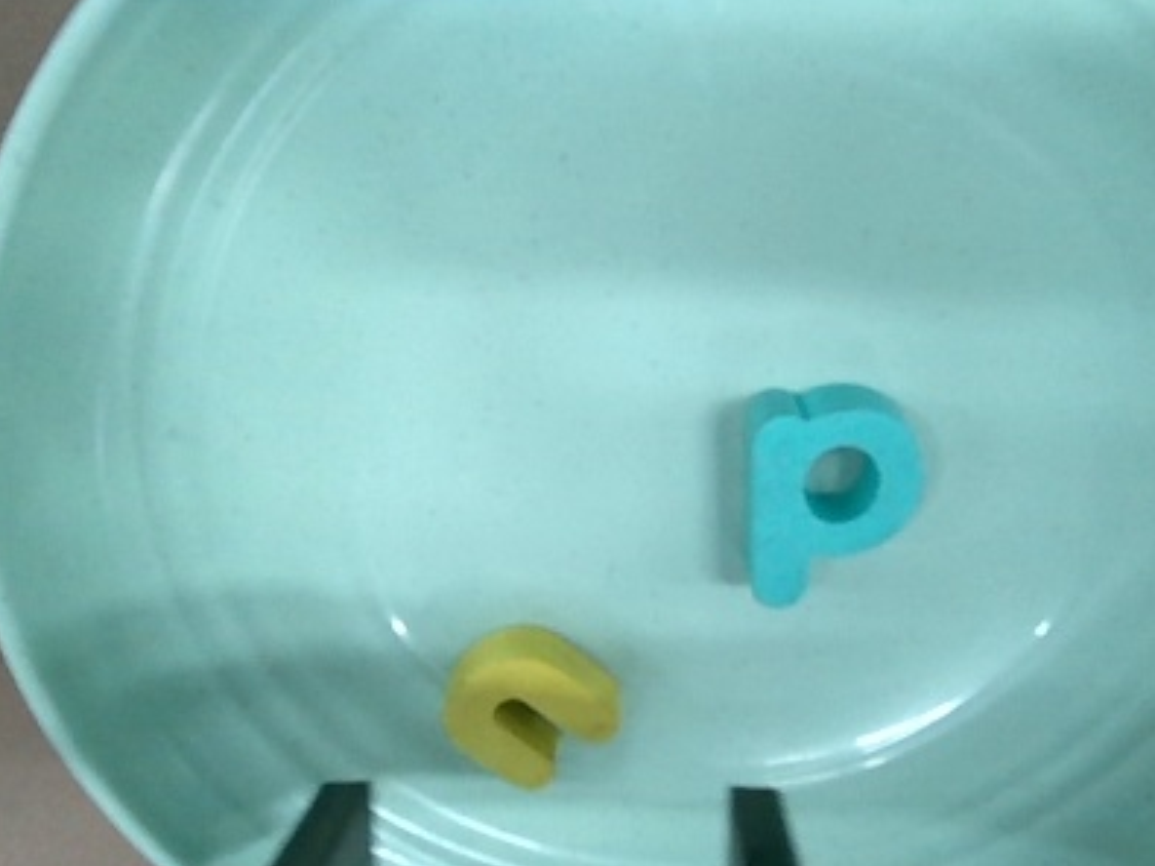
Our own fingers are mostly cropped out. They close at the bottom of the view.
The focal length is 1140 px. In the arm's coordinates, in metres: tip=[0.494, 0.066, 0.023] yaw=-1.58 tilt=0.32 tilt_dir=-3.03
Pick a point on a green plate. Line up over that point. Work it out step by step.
Green plate: pixel (127, 168)
Where the gripper would land: (556, 773)
Error right in the image ≈ -0.045 m
Error up in the image ≈ 0.098 m
Image right, in the arm's axes = (cos(yaw), sin(yaw)) = (cos(-1.58), sin(-1.58)) = (-0.009, -1.000)
Image up, in the arm's axes = (-sin(yaw), cos(yaw)) = (1.000, -0.009)
Move = error right × image right + error up × image up = -0.045 × (-0.009, -1.000) + 0.098 × (1.000, -0.009) = (0.098, 0.044) m
Target = tip + move = (0.494, 0.066) + (0.098, 0.044) = (0.592, 0.110) m
Distance to move = √(0.098² + 0.044²) = 0.107 m
Lined up before moving (within 0.02 m)? 0.107 ≥ 0.02, so no
